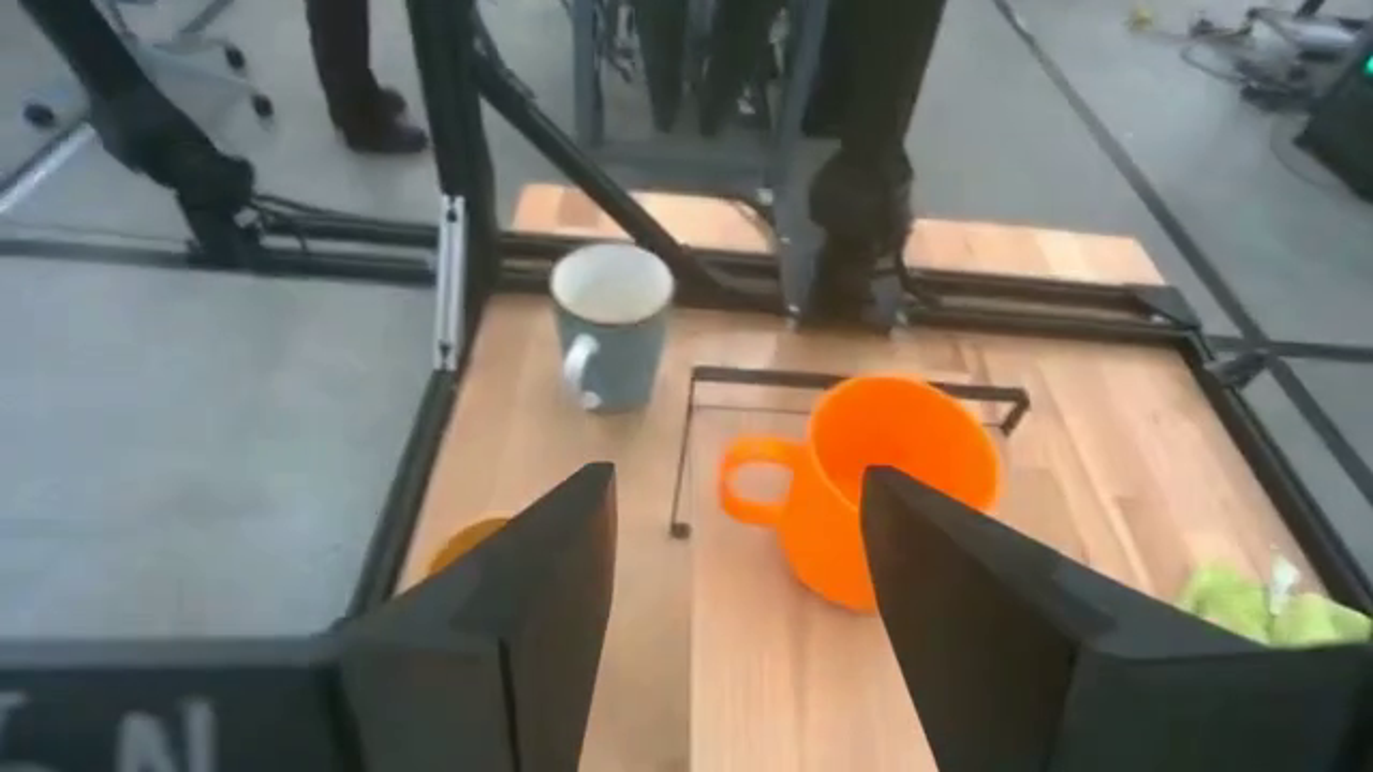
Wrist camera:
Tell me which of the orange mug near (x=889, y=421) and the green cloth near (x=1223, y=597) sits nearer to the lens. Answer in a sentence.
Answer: Comparing the orange mug near (x=889, y=421) and the green cloth near (x=1223, y=597), the smaller distance from the camera belongs to the orange mug.
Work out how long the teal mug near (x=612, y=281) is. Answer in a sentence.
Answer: The object referred to as the teal mug near (x=612, y=281) is roughly 136 millimeters long.
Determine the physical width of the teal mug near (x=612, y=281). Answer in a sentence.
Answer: The breadth of the teal mug near (x=612, y=281) is about 81 millimeters.
